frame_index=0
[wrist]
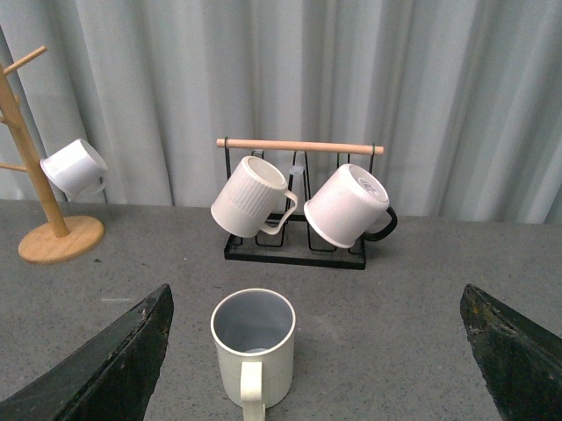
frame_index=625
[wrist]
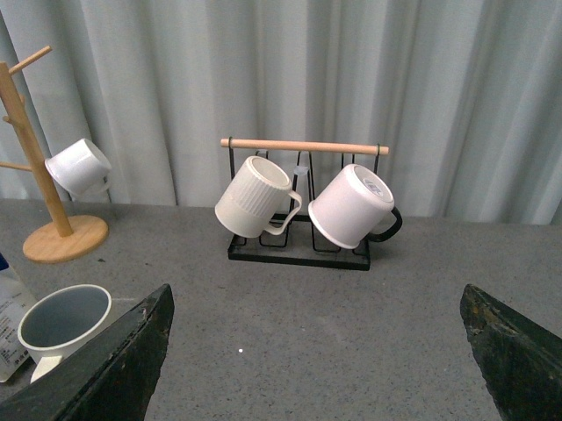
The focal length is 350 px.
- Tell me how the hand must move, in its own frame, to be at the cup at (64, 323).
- 23.9 cm left, 21.5 cm down, 18.4 cm forward.
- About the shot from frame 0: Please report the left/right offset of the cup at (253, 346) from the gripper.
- 4.2 cm left.
